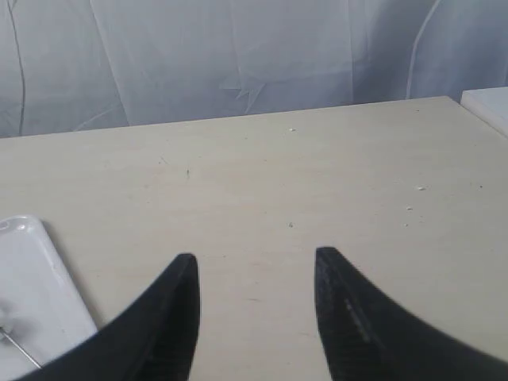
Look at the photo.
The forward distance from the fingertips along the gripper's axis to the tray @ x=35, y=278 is 0.211 m.
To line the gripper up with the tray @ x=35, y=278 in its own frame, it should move 0.201 m left and 0.143 m down.
